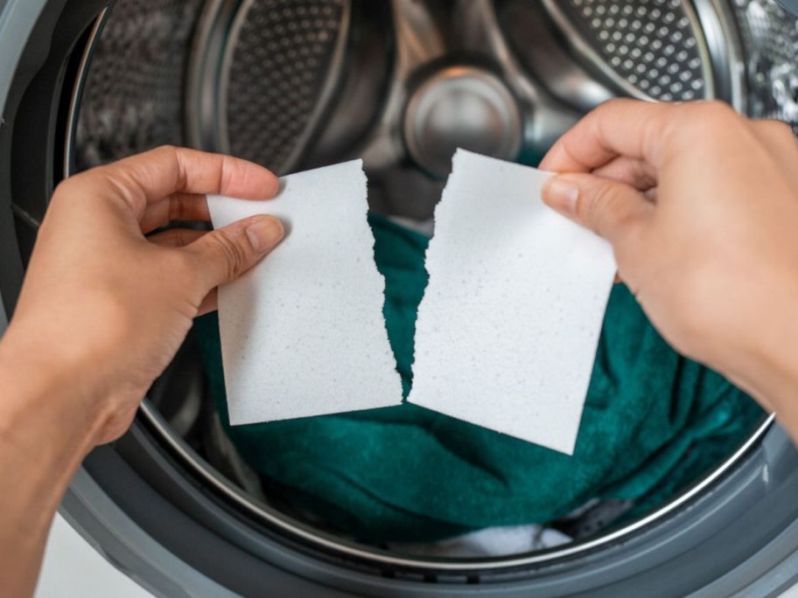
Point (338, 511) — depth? Point (338, 511) sits about 67.8 centimeters away.
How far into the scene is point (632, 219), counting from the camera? Its depth is about 52.8 centimeters.
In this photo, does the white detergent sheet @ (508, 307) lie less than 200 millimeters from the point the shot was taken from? no
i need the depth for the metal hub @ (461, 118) 80.5 centimeters.
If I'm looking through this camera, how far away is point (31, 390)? Close to 49.1 centimeters.
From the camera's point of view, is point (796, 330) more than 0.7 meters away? no
